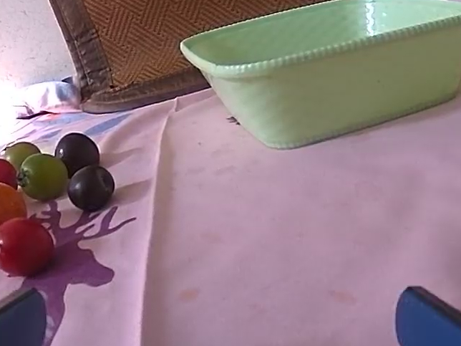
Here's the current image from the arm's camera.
greater camera distance (the red fruit located at column 22, row 247, the dark green tomato located at column 89, row 188): dark green tomato
gripper opening for the dark green tomato located at column 89, row 188 (cm): 2.3
spatial distance the red fruit located at column 22, row 247 to the dark green tomato located at column 89, row 188 (cm): 5.2
